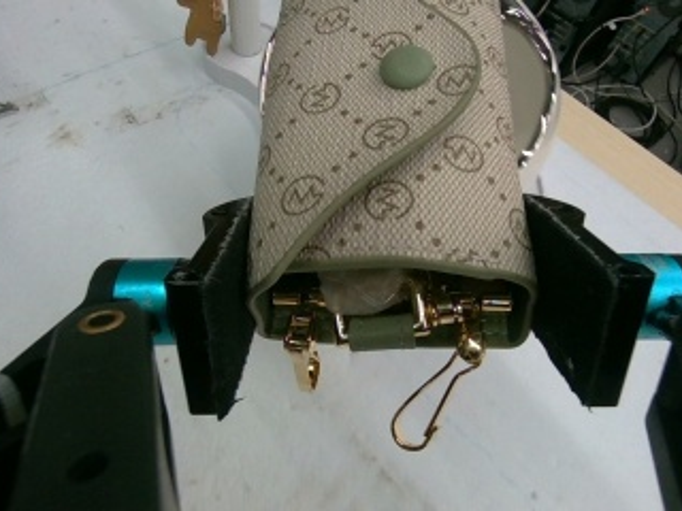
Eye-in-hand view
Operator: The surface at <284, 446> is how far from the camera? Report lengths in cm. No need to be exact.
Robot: 20 cm
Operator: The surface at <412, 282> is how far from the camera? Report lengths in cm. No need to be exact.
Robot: 9 cm
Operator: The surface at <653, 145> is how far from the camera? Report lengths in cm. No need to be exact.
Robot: 127 cm
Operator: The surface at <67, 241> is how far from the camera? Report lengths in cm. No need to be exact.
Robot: 24 cm
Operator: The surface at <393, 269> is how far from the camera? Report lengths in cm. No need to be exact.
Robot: 9 cm
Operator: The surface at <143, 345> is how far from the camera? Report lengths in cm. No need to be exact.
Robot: 7 cm
